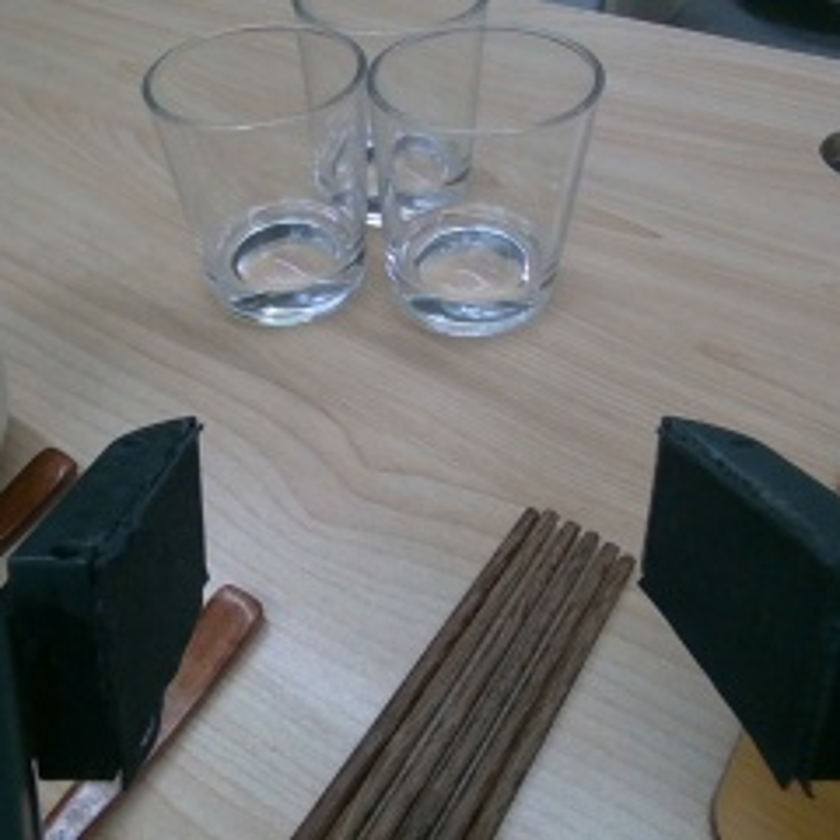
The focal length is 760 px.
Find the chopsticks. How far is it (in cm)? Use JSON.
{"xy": [477, 684], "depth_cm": 19.4}
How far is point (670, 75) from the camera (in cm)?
39.4
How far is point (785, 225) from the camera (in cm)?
31.0
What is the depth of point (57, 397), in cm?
27.5
